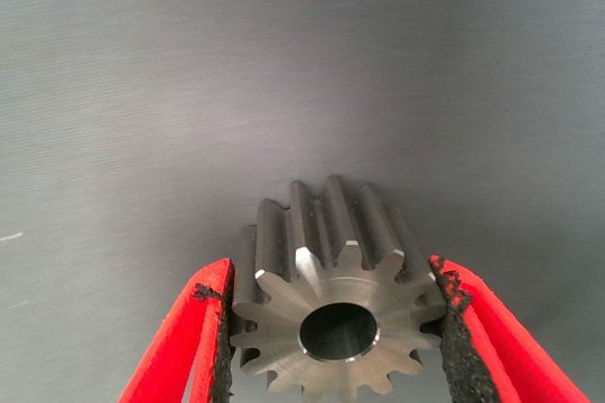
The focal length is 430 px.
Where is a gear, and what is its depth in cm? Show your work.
Location: (338, 325)
Opposite edges: (235, 284), (440, 296)
Size in the image = √((440 − 235)² + (296 − 284)²) = 205 px
Physical size ≈ 3.9 cm
Distance = focal length × physical size ÷ size in the image = 430 × 3.9 ÷ 205 = 8.2 cm
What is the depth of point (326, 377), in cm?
8.7
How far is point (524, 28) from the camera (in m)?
0.087
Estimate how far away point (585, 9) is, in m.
0.086
